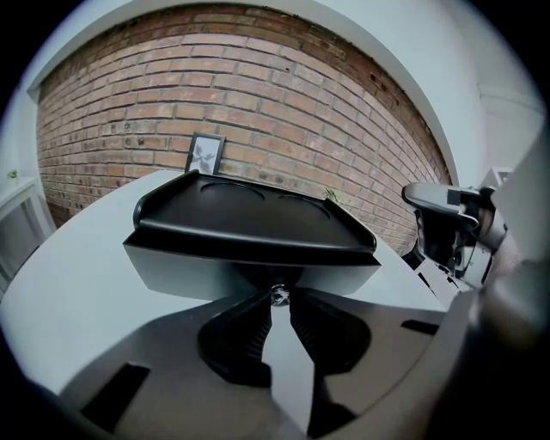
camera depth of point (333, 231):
6 inches
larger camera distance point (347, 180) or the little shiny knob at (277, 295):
Point (347, 180)
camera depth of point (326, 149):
18 inches
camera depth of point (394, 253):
12 inches
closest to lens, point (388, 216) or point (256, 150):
Point (256, 150)
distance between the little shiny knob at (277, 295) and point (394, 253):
16 inches
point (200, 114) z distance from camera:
12 inches
